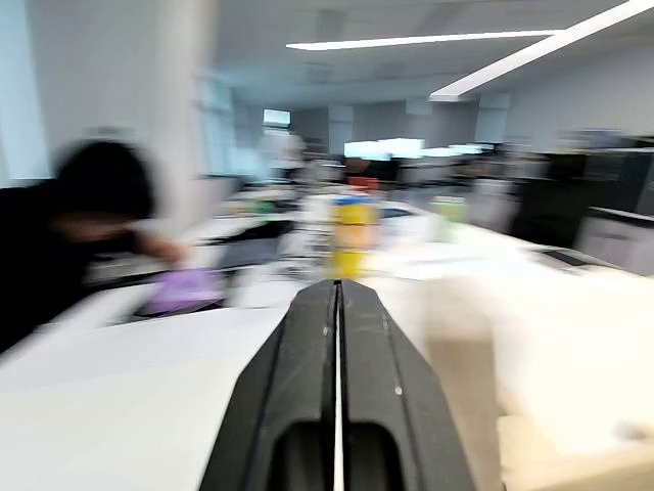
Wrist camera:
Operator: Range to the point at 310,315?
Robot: 7.3cm
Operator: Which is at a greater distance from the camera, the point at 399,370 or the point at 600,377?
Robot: The point at 600,377
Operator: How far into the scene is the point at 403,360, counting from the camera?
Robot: 6.2cm
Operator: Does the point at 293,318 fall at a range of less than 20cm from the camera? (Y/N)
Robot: Y
